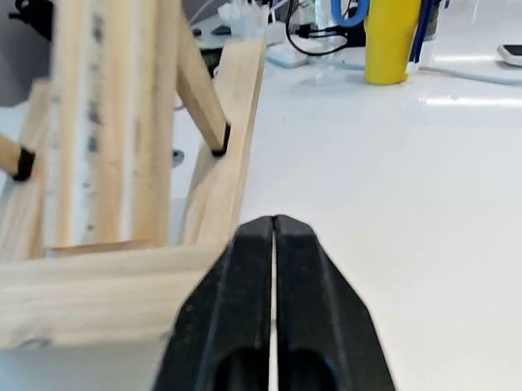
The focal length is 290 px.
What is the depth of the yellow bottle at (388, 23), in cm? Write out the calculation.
Real span ≈ 7.0 cm
Endpoints: (365, 20), (416, 27)
Span in the image = √((416 - 365)² + (27 - 20)²) = 51 px
Depth = focal length · real span / span in the image = 290 · 7.0 / 51 = 39.8 cm
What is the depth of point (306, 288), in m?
0.064
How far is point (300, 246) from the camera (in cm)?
7.5
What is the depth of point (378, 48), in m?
0.434
